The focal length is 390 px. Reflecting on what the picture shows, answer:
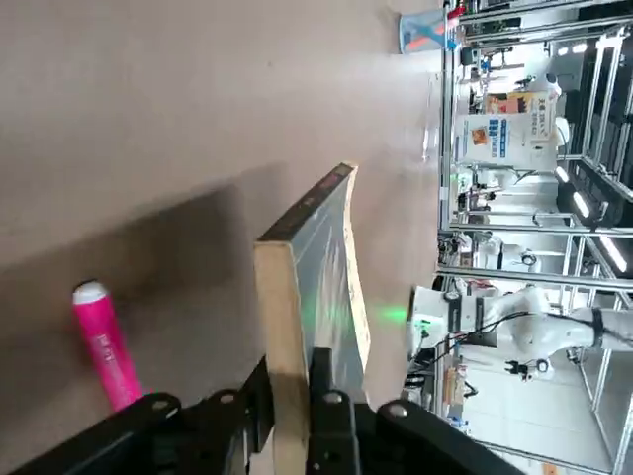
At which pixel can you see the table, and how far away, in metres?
(149,130), 0.226 metres

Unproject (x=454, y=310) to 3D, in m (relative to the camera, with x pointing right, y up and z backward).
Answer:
(0.407, -0.201, -1.145)

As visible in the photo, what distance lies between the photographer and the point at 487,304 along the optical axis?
1.13 m

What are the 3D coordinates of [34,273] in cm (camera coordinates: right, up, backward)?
(-12.7, -1.4, -17.0)

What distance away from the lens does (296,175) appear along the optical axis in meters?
0.41

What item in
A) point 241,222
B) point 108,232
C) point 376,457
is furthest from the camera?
point 241,222

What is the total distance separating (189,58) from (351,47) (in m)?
0.36

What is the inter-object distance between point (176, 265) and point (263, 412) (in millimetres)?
150

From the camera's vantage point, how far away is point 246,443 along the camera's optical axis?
0.11m

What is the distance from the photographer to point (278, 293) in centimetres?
12.2

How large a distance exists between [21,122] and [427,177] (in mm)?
1336

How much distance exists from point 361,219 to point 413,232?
1.862 feet

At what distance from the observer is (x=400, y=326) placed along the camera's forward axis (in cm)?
104.0

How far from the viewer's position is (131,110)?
0.699ft

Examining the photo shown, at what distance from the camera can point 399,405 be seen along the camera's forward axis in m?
0.11

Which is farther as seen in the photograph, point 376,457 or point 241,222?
point 241,222

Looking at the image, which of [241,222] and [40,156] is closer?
[40,156]

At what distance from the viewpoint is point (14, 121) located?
161 mm
